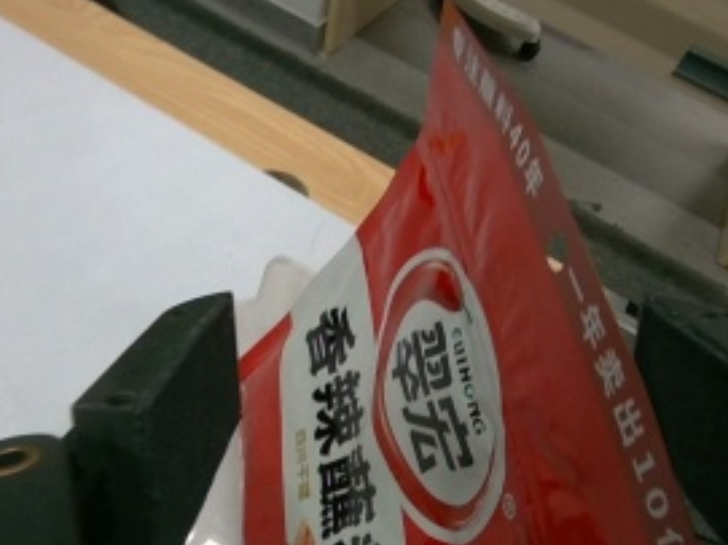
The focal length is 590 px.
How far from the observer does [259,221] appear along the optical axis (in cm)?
38.2

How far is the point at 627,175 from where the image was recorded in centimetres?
151.5

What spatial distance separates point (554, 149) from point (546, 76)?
327mm

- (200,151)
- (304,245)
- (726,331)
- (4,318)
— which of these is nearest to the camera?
(726,331)

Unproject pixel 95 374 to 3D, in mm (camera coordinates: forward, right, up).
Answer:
(300, -137, -52)

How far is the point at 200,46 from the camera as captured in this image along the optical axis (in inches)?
59.06

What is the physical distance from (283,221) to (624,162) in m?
1.411

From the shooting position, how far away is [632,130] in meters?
1.650

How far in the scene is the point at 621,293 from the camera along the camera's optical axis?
1263 mm

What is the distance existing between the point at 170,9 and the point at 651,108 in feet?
4.599

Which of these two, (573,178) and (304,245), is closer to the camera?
(304,245)

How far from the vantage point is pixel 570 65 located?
1.796 m

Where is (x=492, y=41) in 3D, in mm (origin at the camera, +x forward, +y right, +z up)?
(1779, 393, 701)

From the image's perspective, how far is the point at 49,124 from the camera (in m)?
0.398

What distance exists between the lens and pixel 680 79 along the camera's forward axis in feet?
3.921

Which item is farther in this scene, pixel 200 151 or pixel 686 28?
pixel 686 28

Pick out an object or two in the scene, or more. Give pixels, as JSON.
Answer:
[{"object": "red seasoning packet", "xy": [447, 414]}]

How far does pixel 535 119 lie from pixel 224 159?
4.434 ft
